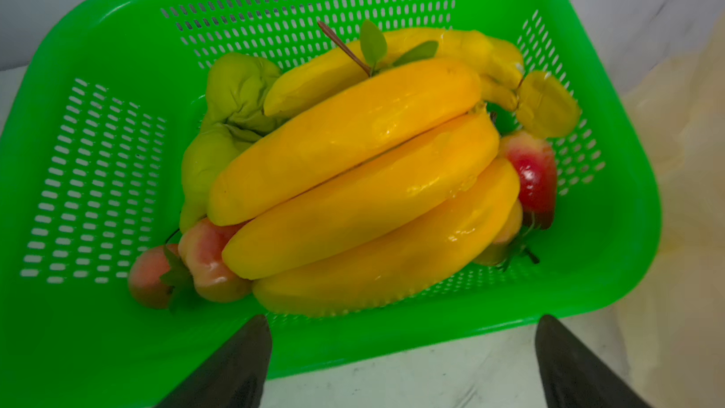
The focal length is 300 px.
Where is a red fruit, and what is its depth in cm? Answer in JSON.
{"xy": [528, 152], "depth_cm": 21.3}
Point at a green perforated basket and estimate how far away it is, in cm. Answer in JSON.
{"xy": [87, 356], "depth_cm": 16.4}
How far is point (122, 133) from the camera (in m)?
0.24
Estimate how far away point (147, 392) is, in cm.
13.7
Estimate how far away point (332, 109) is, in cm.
14.5
